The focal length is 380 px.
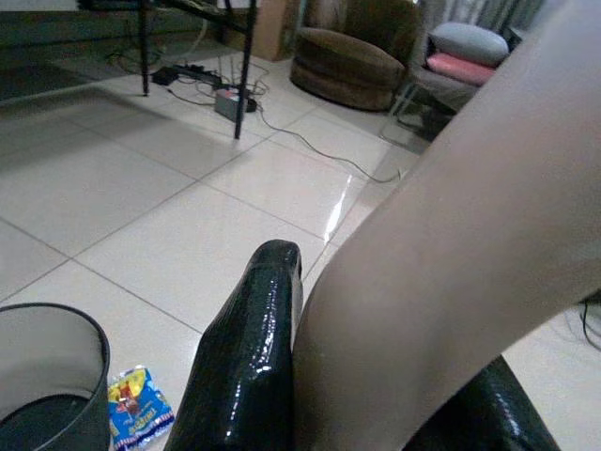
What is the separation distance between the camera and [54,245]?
937 millimetres

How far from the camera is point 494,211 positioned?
0.063 m

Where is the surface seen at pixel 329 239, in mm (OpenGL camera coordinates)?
(88, -56, -1191)

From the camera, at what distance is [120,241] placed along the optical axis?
994mm

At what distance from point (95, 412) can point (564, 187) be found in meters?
0.606

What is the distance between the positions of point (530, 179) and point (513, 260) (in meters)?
0.013

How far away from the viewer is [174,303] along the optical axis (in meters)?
0.879

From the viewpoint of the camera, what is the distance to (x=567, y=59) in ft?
0.198

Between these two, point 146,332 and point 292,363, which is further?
point 146,332

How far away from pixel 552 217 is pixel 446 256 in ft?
0.055

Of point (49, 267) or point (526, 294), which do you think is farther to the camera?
point (49, 267)

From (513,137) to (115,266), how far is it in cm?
99.8

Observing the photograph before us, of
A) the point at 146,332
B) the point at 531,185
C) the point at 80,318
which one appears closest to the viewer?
the point at 531,185

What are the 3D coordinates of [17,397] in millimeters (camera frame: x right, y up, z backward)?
(-452, -282, -614)

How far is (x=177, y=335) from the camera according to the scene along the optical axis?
818 mm

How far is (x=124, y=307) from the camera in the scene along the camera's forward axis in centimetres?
84.4

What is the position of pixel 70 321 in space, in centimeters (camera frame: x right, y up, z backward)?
(-33.5, -14.7, -55.8)

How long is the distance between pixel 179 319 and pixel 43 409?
0.281 meters

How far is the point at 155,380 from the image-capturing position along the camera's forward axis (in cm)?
73.4

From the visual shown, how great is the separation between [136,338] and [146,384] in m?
0.112

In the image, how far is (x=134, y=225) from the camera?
3.443ft

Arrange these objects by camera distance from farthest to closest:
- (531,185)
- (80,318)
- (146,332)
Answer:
(146,332) → (80,318) → (531,185)

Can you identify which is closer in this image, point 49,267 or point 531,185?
point 531,185
